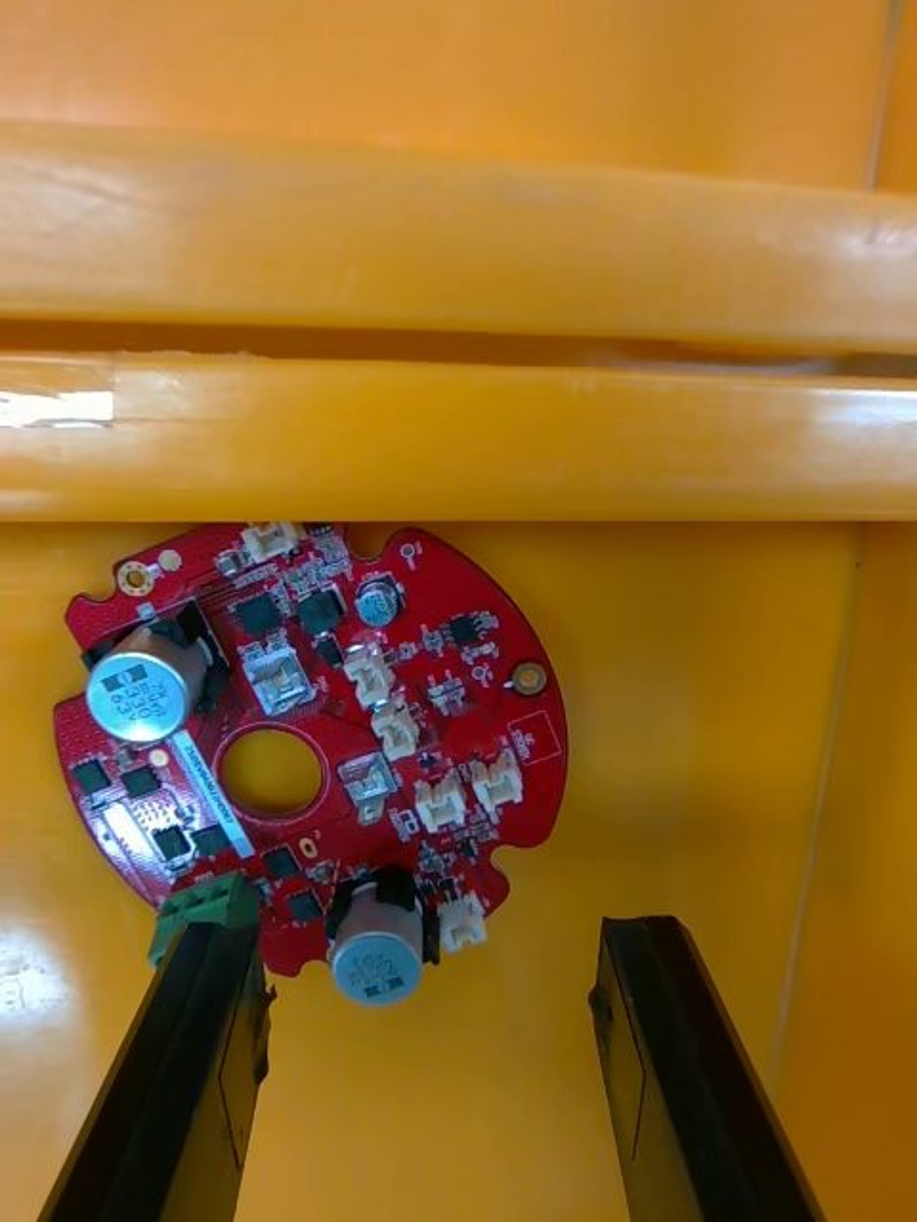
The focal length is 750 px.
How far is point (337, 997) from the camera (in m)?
0.159
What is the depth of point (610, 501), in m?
0.075
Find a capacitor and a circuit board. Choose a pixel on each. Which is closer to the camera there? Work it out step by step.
Capacitor: at (144, 684), depth ≈ 11.4 cm
Circuit board: at (430, 718), depth ≈ 13.5 cm
Depths: 11.4 < 13.5
Answer: capacitor
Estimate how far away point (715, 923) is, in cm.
17.1
